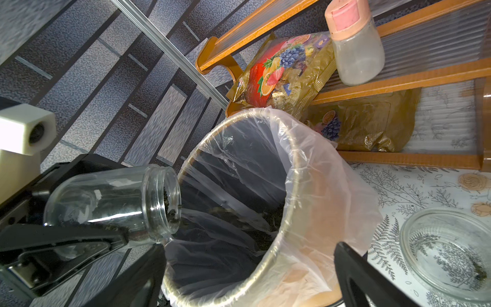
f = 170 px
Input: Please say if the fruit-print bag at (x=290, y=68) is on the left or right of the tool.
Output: Right
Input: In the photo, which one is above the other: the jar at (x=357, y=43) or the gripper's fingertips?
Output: The jar at (x=357, y=43)
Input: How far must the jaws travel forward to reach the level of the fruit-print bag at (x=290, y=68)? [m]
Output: Around 0.309 metres
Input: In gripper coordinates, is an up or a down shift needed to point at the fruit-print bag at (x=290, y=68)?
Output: Up
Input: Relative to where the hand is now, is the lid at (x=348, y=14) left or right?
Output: Right
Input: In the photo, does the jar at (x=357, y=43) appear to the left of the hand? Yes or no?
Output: No
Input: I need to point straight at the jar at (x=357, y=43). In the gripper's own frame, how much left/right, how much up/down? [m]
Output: Right 0.149 metres / up 0.111 metres
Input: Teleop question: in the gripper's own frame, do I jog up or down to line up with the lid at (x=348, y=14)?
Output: Up
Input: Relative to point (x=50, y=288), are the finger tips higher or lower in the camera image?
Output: Higher
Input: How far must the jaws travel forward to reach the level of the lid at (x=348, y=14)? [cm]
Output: Around 20.6 centimetres
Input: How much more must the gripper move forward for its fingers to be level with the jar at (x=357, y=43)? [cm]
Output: Around 21.7 centimetres
